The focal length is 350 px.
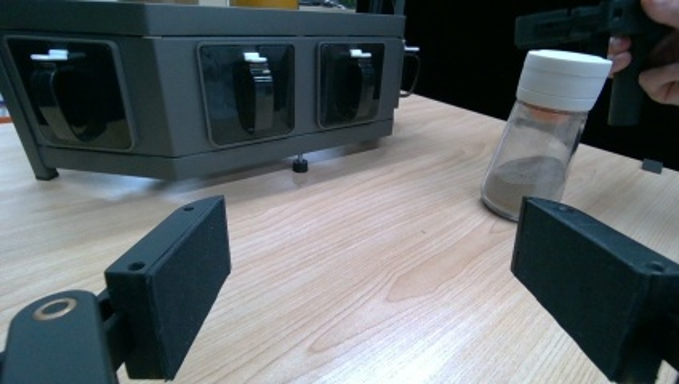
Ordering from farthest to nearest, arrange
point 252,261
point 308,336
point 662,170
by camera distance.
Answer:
point 662,170 → point 252,261 → point 308,336

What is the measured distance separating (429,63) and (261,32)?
121.6cm

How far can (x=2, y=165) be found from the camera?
31.5 cm

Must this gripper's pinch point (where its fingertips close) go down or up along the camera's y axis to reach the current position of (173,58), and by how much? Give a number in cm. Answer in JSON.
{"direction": "up", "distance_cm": 10.0}

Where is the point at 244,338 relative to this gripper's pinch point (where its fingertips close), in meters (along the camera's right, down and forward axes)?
(-0.056, 0.064, 0.056)

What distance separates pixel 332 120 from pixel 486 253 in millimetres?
185

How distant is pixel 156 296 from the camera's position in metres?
0.065

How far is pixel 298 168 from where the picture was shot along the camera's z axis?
34.4cm

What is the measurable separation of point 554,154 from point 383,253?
152 mm

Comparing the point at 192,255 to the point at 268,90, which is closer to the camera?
the point at 192,255

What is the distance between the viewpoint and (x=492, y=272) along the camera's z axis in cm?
22.8

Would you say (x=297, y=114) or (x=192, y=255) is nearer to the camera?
(x=192, y=255)

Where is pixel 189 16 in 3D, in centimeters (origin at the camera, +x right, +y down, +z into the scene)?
(-10.3, -12.1, 23.7)

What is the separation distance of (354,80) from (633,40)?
0.884ft

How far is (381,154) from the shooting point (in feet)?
1.339

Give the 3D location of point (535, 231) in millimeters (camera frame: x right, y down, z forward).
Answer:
(51, 10, 89)

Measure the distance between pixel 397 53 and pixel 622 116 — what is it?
24.6 cm

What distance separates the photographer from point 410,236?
0.261 meters

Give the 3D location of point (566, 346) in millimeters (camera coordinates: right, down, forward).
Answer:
(118, 80, 179)

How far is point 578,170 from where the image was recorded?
1.335ft

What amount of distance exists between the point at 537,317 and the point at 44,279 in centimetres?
28.0

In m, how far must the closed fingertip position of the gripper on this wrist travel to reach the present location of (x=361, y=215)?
0.170

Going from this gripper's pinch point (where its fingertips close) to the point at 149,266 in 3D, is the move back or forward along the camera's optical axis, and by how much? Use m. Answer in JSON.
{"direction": "back", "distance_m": 0.048}

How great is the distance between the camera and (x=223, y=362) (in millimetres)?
158

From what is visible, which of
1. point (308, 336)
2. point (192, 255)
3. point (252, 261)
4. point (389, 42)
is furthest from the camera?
point (389, 42)

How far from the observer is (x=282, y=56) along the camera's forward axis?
284mm

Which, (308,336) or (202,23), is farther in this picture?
(202,23)
